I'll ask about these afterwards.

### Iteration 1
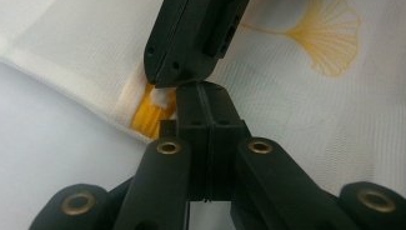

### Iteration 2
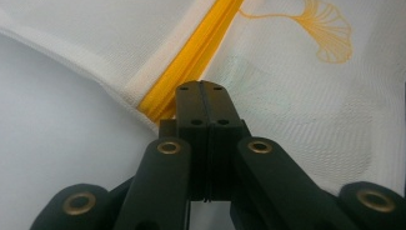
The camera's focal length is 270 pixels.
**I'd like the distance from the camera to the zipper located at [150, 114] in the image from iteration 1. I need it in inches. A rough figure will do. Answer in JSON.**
{"value_in": 4}

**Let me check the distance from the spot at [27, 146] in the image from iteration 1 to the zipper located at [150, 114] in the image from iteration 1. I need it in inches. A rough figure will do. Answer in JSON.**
{"value_in": 2}

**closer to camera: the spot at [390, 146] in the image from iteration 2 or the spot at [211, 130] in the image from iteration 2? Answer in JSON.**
{"value": "spot at [211, 130] in the image from iteration 2"}

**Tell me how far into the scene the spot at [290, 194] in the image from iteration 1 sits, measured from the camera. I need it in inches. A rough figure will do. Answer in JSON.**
{"value_in": 2}

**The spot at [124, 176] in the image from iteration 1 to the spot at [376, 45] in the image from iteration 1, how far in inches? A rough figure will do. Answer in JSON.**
{"value_in": 5}

